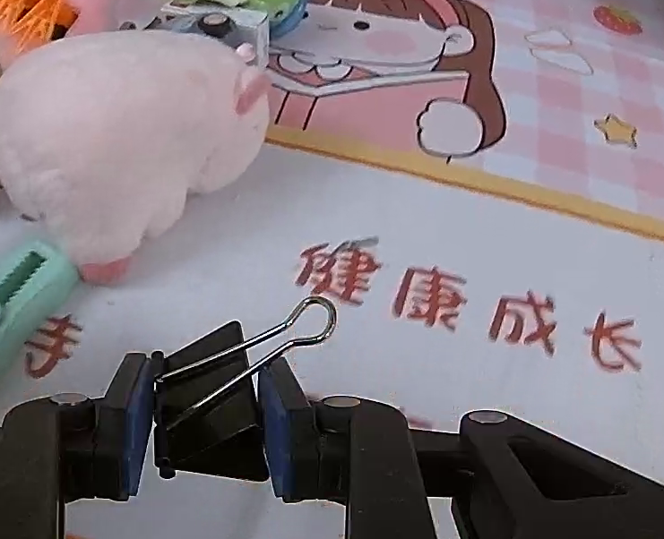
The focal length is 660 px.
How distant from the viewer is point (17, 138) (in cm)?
19.7

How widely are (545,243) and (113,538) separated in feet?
0.65

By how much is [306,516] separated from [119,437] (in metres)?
0.11

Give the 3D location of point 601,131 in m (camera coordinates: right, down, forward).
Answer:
(0.144, -0.068, 0.326)

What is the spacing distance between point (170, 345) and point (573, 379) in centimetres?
14.4

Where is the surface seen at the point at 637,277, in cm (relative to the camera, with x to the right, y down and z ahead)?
(13.1, 0.5, 26.5)

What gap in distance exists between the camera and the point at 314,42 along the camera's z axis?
354mm

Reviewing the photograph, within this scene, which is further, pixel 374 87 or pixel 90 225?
pixel 374 87

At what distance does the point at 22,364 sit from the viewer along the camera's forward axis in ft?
0.69

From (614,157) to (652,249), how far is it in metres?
0.06

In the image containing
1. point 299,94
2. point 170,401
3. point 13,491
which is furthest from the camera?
point 299,94

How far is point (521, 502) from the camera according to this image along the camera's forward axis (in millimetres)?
72

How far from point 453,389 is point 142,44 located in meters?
0.16

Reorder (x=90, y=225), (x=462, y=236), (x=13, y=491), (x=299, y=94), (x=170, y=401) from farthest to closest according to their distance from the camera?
(x=299, y=94), (x=462, y=236), (x=90, y=225), (x=170, y=401), (x=13, y=491)

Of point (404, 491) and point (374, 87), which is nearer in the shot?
point (404, 491)

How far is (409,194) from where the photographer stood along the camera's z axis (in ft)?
0.93

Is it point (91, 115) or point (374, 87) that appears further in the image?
point (374, 87)

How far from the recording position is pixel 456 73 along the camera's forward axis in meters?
0.34

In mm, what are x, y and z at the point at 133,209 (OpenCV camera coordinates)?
(-67, -20, 218)

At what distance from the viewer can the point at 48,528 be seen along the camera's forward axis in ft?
0.20

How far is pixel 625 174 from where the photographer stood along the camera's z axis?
306 millimetres

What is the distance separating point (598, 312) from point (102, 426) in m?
0.21

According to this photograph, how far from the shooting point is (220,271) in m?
0.25
